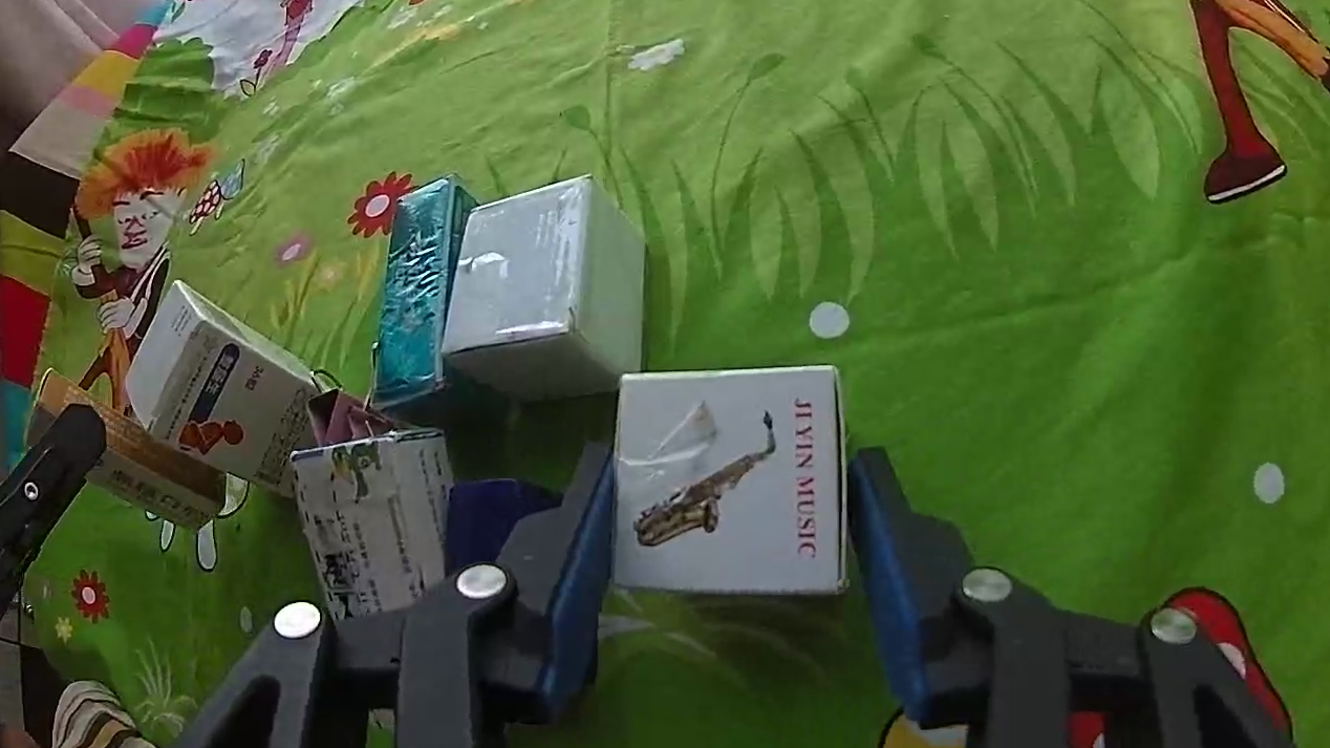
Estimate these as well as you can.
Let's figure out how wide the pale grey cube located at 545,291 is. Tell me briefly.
Looks like 0.05 m.
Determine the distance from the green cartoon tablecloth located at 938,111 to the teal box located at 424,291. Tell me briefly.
Roughly 0.16 m in a straight line.
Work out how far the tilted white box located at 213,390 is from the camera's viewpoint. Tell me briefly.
It's 0.14 m away.
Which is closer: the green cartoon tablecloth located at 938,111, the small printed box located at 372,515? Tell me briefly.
The small printed box.
